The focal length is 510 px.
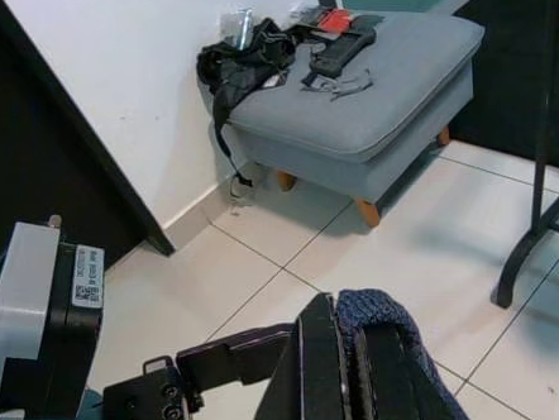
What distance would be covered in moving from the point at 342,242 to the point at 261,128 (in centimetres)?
34.5

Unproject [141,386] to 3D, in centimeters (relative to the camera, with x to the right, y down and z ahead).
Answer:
(-5.1, 6.5, 18.7)

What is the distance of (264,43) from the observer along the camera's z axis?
1276 millimetres

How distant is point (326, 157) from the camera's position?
112.0cm

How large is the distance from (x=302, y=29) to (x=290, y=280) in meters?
0.645

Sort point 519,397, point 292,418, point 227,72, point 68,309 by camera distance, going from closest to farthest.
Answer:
point 292,418
point 68,309
point 519,397
point 227,72

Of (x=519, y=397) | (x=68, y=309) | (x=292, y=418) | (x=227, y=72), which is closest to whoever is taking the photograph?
(x=292, y=418)

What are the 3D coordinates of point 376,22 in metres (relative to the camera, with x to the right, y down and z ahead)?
(0.239, -0.462, 1.280)

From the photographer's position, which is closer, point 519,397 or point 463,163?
point 519,397

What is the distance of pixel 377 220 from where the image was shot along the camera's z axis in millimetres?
1271

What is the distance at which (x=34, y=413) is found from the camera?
0.140 m

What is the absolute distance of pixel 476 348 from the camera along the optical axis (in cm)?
97.1

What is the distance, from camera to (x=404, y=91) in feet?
3.497

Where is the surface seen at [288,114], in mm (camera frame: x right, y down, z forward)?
(22, -209, 1139)

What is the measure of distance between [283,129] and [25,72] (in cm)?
57.5

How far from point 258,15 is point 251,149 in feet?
1.152

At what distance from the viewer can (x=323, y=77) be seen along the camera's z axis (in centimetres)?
116.8

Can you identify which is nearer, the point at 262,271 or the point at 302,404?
the point at 302,404

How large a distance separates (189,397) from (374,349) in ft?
0.458

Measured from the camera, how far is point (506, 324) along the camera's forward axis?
0.985 meters

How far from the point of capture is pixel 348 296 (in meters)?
0.101

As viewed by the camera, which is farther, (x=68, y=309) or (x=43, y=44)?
(x=43, y=44)

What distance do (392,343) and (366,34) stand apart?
1.219 metres
